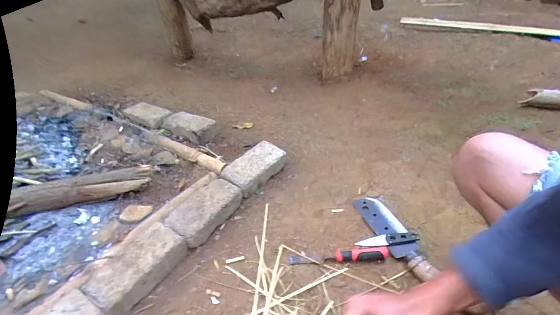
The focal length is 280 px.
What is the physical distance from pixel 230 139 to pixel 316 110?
1.398 ft

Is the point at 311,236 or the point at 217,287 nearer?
the point at 217,287

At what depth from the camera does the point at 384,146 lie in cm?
108.1

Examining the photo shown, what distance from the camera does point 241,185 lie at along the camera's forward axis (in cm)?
83.9

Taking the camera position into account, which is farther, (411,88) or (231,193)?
(411,88)

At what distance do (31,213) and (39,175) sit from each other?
170mm

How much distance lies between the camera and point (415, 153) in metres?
1.02

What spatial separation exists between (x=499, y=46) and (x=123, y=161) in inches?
86.19

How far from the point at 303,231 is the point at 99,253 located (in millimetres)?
515

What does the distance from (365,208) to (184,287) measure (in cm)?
52.3

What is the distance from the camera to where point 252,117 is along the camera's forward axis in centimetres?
126.8

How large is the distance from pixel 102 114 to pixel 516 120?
5.727 ft

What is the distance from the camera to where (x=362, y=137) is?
1138 millimetres

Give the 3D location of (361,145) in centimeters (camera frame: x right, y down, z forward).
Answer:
(31.5, -4.7, 109.5)

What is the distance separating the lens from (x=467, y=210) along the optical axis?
0.77 m

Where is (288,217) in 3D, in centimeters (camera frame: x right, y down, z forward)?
(2.4, 17.3, 81.7)

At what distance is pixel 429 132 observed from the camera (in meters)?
1.11

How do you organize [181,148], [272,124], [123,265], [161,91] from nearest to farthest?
1. [123,265]
2. [181,148]
3. [272,124]
4. [161,91]

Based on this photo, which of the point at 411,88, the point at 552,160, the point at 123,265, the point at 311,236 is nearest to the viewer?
the point at 552,160

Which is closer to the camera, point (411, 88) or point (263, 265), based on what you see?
point (263, 265)

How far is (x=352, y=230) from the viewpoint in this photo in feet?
2.51

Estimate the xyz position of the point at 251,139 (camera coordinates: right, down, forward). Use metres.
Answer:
(-0.115, -0.071, 1.130)

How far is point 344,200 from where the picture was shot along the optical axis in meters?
0.86
